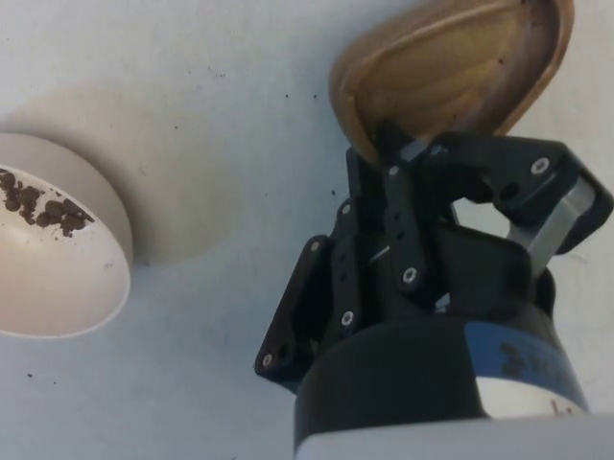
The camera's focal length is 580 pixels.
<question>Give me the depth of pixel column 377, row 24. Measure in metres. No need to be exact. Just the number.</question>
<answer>0.25</answer>
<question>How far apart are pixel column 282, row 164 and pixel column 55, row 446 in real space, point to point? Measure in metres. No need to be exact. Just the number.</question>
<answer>0.37</answer>
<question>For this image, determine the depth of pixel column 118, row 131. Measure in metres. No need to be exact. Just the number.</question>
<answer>0.30</answer>
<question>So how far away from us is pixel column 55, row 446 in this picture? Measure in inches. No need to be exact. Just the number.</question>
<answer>20</answer>
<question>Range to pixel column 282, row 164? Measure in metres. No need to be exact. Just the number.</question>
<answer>0.31</answer>
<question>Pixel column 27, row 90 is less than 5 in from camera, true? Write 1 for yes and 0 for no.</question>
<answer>0</answer>
